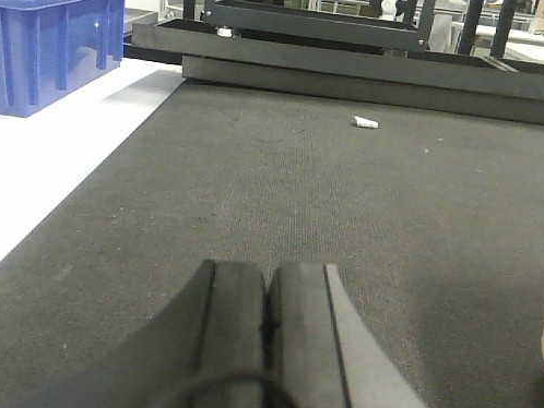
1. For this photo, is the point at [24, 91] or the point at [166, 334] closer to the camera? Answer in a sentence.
The point at [166, 334] is closest.
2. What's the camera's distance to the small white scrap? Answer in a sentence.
Its depth is about 823 mm.
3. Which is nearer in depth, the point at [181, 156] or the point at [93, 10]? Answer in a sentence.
The point at [181, 156] is nearer the lens.
